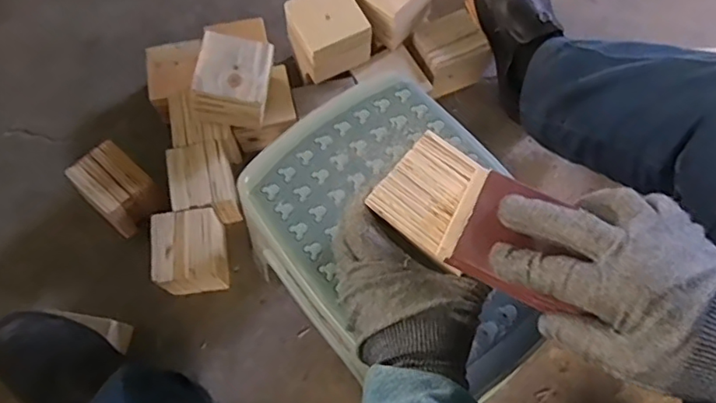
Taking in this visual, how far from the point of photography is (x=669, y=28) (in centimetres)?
99.0

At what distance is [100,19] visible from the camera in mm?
1006

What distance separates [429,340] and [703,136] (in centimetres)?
32.4

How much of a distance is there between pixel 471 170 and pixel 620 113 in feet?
0.965

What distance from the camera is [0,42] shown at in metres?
0.995

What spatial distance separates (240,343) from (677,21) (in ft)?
3.008

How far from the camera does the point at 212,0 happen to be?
101.3cm

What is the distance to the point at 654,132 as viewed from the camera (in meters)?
0.579

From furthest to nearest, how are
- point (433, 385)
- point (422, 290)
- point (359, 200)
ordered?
point (359, 200), point (422, 290), point (433, 385)

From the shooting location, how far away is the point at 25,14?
100.6 centimetres

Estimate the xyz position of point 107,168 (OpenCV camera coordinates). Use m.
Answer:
(-0.357, -0.047, 0.804)

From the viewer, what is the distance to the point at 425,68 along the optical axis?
2.812ft

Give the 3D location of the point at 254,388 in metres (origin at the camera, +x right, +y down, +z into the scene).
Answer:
(-0.142, 0.258, 0.780)

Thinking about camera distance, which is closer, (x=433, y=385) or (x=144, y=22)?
(x=433, y=385)

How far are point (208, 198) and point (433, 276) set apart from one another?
44.6 cm

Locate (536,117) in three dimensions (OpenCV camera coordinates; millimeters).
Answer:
(250, -118, 792)

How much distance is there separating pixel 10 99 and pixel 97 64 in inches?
6.14

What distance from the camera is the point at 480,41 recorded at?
85.9cm

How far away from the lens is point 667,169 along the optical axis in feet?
1.838

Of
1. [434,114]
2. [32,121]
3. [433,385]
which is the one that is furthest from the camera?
[32,121]

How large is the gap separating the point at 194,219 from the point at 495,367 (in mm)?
454

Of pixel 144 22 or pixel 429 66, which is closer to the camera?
pixel 429 66

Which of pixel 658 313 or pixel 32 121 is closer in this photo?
pixel 658 313
